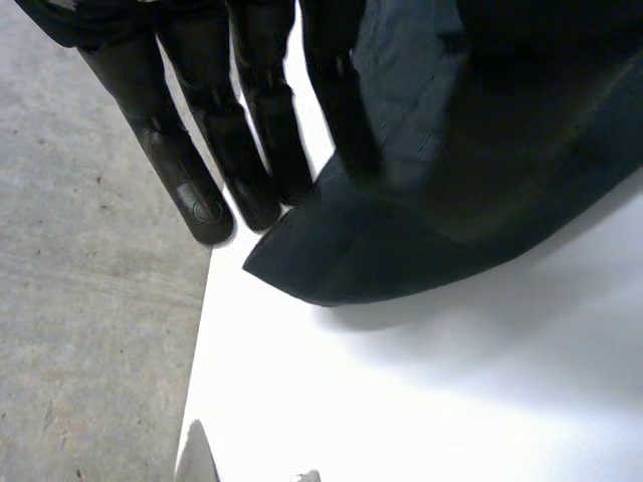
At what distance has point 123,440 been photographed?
45.4 centimetres

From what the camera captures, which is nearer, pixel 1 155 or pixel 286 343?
pixel 286 343

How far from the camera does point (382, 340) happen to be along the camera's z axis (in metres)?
0.212

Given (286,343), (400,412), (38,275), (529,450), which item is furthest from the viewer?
(38,275)

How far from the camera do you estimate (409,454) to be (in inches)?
6.72

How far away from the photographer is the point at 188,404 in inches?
18.52

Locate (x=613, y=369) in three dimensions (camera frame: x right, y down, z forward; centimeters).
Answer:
(9.0, 3.8, 12.0)

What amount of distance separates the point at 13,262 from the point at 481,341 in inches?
19.93

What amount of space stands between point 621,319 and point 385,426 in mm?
111

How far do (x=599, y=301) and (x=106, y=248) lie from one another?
1.731 feet

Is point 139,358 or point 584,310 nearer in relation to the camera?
point 584,310

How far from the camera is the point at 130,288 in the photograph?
1.663 ft

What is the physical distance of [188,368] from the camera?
517mm

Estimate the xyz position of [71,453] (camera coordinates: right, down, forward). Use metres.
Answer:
(-0.272, 0.228, 0.425)

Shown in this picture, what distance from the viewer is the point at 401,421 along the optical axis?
181 mm

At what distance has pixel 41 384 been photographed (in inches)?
16.83

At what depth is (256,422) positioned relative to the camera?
306 millimetres

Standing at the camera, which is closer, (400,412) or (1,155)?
(400,412)

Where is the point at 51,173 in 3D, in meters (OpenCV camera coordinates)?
(-0.344, -0.090, 0.496)

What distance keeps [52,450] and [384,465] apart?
1.351 feet

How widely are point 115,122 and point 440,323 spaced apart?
0.562 metres

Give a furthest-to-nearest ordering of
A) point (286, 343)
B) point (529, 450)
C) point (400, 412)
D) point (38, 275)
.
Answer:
point (38, 275)
point (286, 343)
point (400, 412)
point (529, 450)

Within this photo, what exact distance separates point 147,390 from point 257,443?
0.253 m
